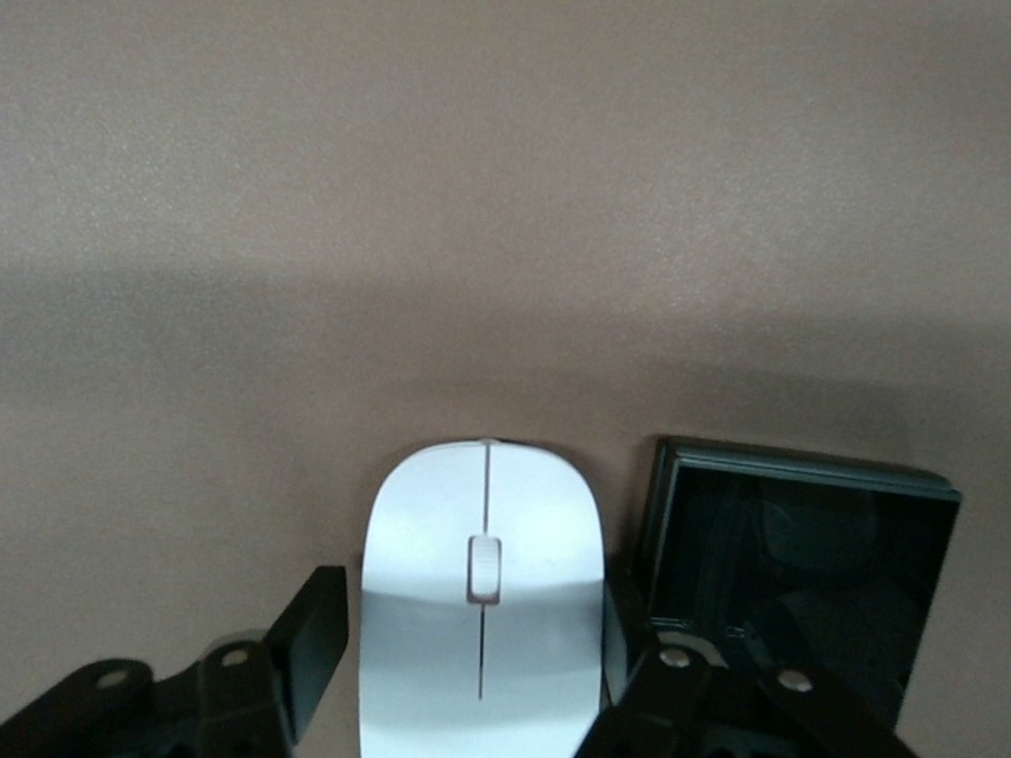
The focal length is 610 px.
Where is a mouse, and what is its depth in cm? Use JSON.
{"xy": [482, 564], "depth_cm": 13.6}
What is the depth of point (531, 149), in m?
0.14
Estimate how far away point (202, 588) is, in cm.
15.6
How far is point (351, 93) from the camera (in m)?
0.14
